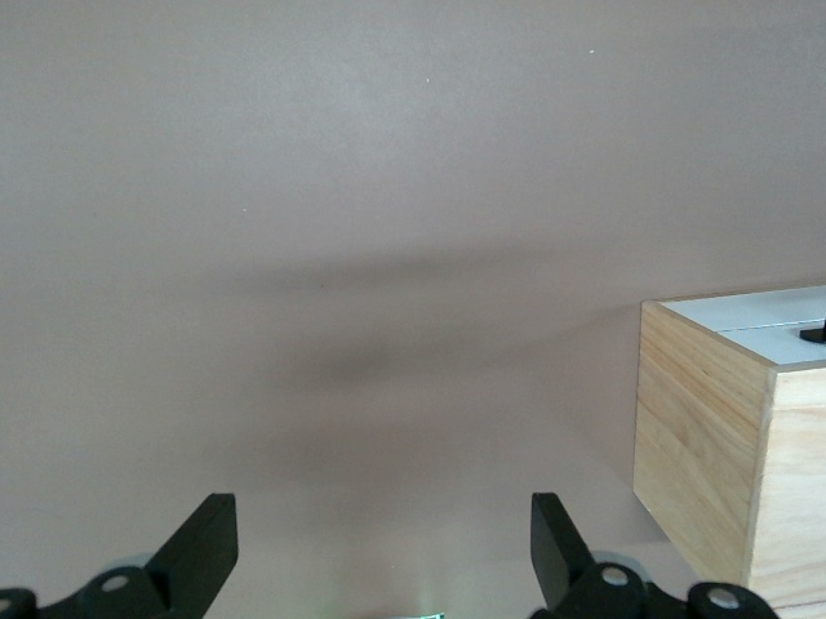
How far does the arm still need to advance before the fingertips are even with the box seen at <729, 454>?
About 26.6 cm.
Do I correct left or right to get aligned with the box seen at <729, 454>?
Right.
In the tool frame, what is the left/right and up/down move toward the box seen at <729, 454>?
Right by 28.5 cm, down by 8.4 cm.
